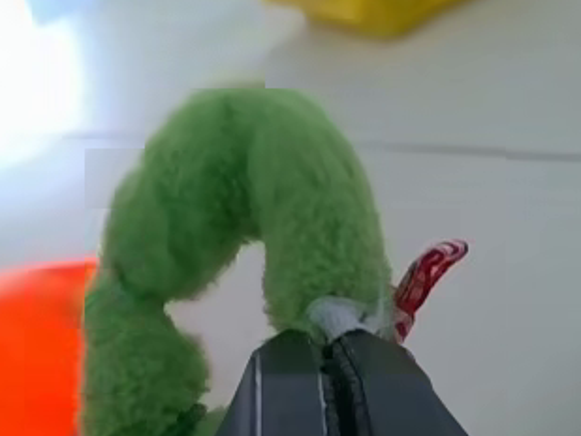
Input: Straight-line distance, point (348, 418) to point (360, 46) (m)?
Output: 0.372 m
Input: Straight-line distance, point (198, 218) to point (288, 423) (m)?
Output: 0.051 m
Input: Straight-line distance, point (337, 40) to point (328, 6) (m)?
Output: 0.020 m
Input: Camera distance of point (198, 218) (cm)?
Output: 11.6 cm
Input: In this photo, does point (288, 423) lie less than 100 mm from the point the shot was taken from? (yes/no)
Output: yes
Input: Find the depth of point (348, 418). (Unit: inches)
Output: 2.9 in
